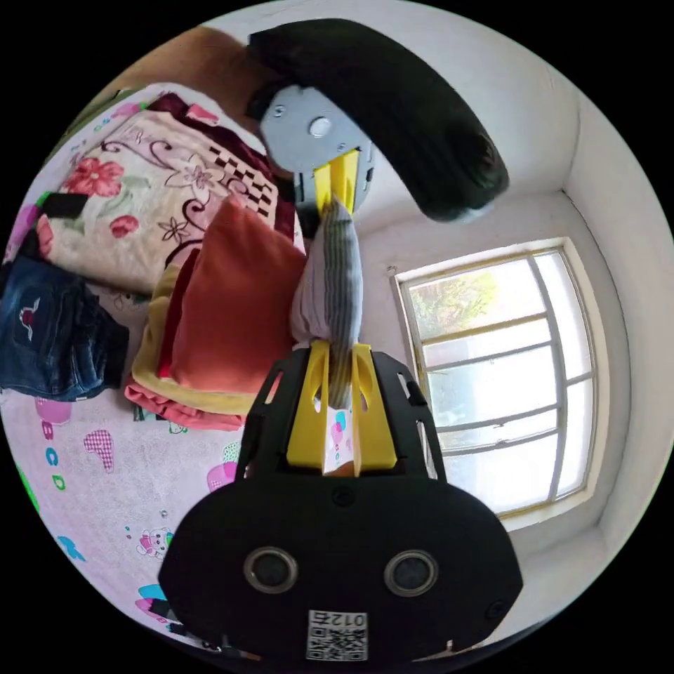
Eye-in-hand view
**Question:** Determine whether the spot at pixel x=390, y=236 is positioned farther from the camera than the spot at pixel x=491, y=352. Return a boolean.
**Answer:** True

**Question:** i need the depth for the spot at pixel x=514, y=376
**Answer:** Approx. 122 cm

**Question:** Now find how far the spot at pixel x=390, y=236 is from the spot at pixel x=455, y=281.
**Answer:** Approx. 73 cm

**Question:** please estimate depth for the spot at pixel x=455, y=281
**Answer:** Approx. 155 cm

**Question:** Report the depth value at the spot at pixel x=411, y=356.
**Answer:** Approx. 160 cm

